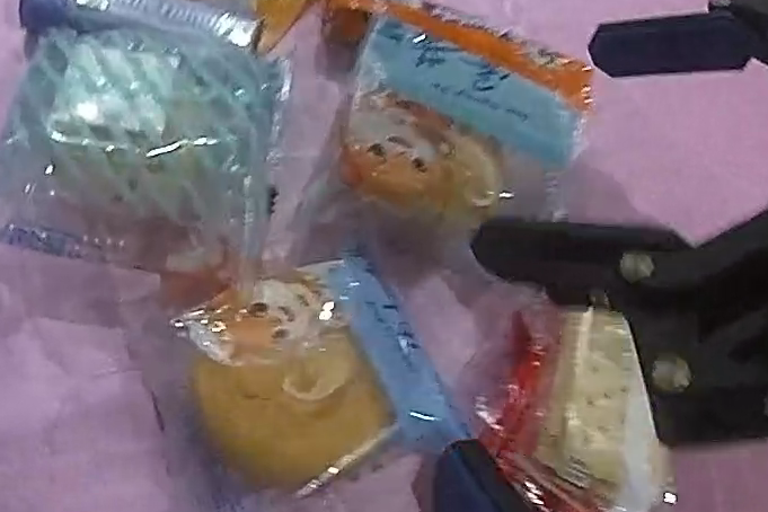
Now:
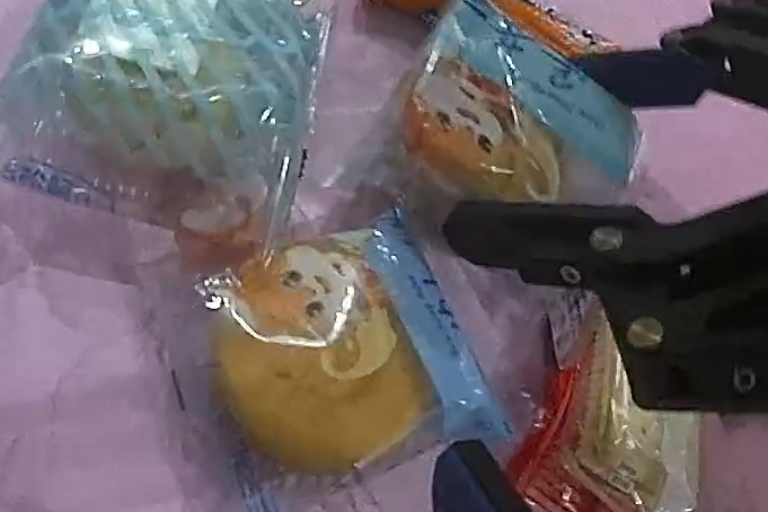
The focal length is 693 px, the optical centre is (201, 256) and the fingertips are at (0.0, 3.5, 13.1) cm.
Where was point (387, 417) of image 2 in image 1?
[349, 432]
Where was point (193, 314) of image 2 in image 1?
[171, 347]
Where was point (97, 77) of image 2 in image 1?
[73, 143]
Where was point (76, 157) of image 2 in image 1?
[64, 216]
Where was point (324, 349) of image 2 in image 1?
[288, 372]
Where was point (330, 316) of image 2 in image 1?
[294, 341]
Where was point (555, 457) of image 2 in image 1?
[513, 459]
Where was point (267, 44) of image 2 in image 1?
[226, 97]
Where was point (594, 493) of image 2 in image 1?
[553, 491]
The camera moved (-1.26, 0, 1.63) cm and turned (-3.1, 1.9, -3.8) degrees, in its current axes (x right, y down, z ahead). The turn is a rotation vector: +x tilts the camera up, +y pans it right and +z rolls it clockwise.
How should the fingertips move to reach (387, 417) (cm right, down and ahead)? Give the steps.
In image 1: (349, 432)
Lens distortion: small
Corrected for the turn = (349, 432) rotated by (3.1, -1.9, 3.8) degrees = (313, 400)
Shift in x = 313 - 387 = -74 px
Pixels from centre = 313 - 201 = 112 px
Depth = (focal length * move right - pixels from centre * move ahead) / shift = (693 * (-1.26) - 112 * 1.63) / (-74) = (-873.18 - 182.56) / (-74) = -1055.74 / (-74) = 14.3 cm
Right of the camera ~ 4.0 cm
Down from the camera ~ 3.5 cm
Offset = (right, down, depth) - fingertips = (4.0, 3.5, 14.3) - (0.0, 3.5, 13.1) = (4.0, 0.0, 1.2) cm
If I closed now, would that point be between the fingertips? maybe
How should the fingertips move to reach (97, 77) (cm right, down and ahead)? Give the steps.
In image 1: (73, 143)
Lens distortion: small
Corrected for the turn = (73, 143) rotated by (3.1, -1.9, 3.8) degrees = (57, 94)
Shift in x = 57 - 97 = -40 px
Pixels from centre = 57 - 201 = -144 px
Depth = (focal length * move right - pixels from centre * move ahead) / shift = (693 * (-1.26) - (-144) * 1.63) / (-40) = (-873.18 - (-234.72)) / (-40) = -638.46 / (-40) = 16.0 cm
Right of the camera ~ -2.5 cm
Down from the camera ~ -4.3 cm
Offset = (right, down, depth) - fingertips = (-2.5, -4.3, 16.0) - (0.0, 3.5, 13.1) = (-2.5, -7.8, 2.9) cm
If I closed now, would that point be between the fingertips? no
